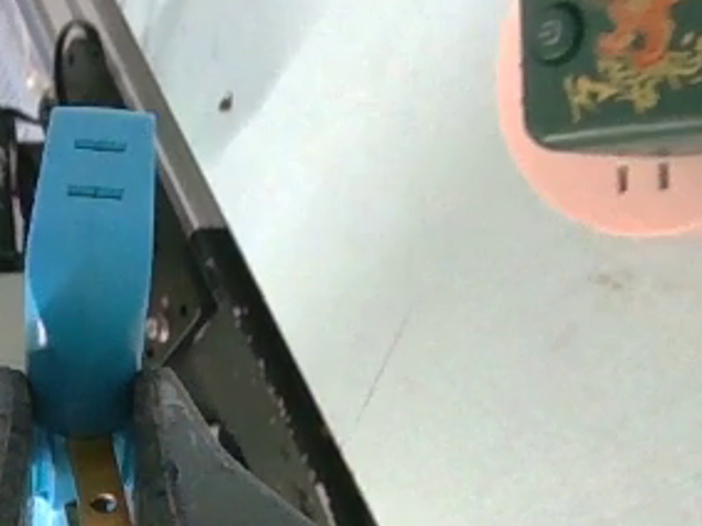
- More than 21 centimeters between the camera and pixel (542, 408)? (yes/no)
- Yes
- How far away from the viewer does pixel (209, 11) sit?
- About 53.1 centimeters from the camera.
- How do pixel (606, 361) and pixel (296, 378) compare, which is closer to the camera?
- Pixel (606, 361) sits closer.
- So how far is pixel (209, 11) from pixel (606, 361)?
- Best guess: 26.6 centimeters.
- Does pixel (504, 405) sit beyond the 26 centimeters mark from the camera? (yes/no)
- Yes
